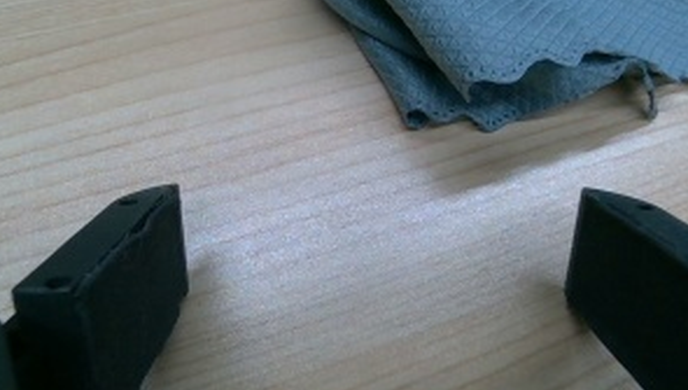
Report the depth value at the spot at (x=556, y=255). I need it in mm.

Around 107 millimeters

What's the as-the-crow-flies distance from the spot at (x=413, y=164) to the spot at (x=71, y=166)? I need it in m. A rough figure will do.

Around 0.08 meters

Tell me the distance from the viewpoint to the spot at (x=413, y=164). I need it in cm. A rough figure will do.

Around 12 centimeters

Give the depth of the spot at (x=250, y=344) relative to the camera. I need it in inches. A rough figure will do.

Around 4 inches

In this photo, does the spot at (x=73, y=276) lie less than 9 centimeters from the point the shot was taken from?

Yep

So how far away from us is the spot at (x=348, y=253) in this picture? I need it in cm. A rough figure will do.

Around 11 centimeters

